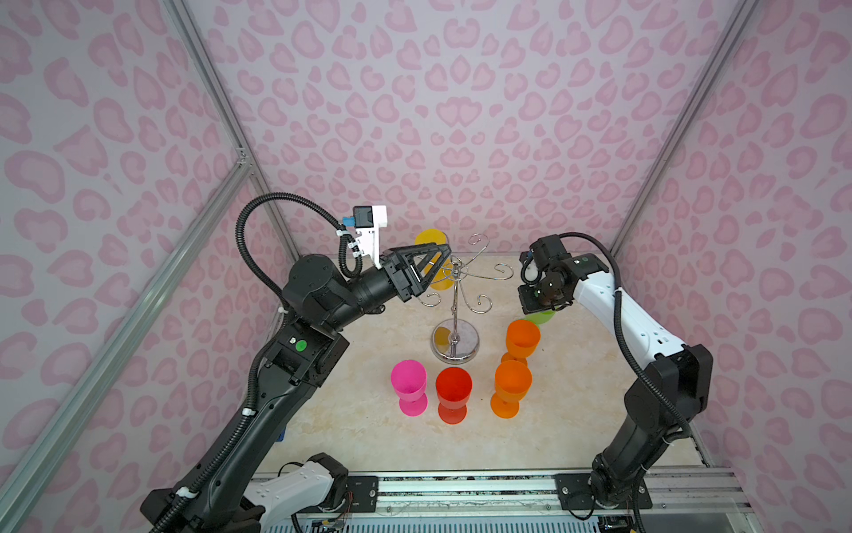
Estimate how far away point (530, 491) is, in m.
0.763
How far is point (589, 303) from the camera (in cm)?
58.1
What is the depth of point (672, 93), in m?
0.846
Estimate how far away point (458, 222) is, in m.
1.161
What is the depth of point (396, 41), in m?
0.773
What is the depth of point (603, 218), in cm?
115.2
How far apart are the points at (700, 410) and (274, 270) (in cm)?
115.9
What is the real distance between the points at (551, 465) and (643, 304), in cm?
63.8
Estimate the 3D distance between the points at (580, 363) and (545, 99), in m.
0.725
